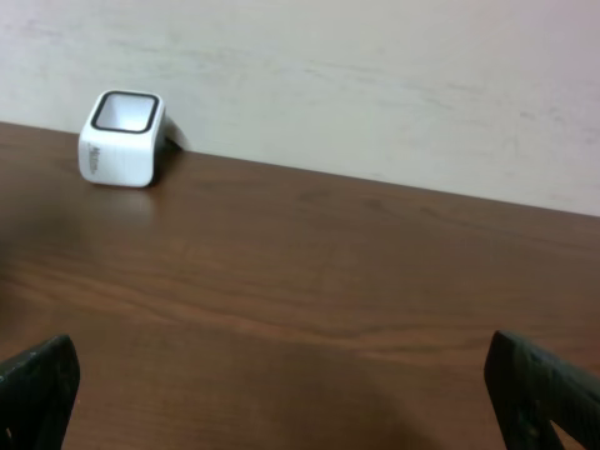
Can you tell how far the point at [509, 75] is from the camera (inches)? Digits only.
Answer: 21.3
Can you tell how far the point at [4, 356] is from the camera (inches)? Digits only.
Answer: 10.3
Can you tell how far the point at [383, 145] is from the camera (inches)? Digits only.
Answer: 23.3
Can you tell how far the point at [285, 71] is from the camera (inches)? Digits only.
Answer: 21.5
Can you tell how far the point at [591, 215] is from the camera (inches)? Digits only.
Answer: 24.9
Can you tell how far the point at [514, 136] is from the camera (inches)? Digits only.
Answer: 22.9
